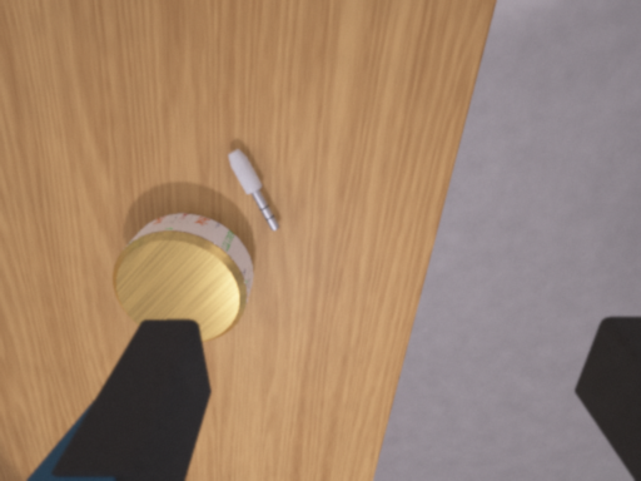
Q: Determine whether the point at <626, 36> or the can @ <184, 273> is closer to the camera.
A: can @ <184, 273>
Q: What's the camera-distance offset of the point at <579, 188> beyond the point at <302, 416> in cm? Roughly is fine. Digits only.
A: 61
Q: How far from the point at <626, 36> is the plug @ <252, 186> in cm? Roughly is fine. Digits only.
A: 94
Q: Seen from the camera, which is farther off, the point at <366, 248> or the point at <545, 229>?
A: point at <545, 229>
Q: Measure how far the point at <545, 229> and the can @ <184, 273> are from each other. Answer in cm. Roughly is fine. Digits only.
A: 99
Q: How far apart are the point at <366, 248> and the point at <579, 188> in real space, point to point in cm? Roughly is fine. Digits only.
A: 90
Q: Say the depth of the plug @ <252, 186>. Answer in cm. Roughly is fine. Digits only.
A: 26
Q: please estimate depth for the point at <372, 122>
Answer in cm. Roughly is fine. Digits only.
A: 25
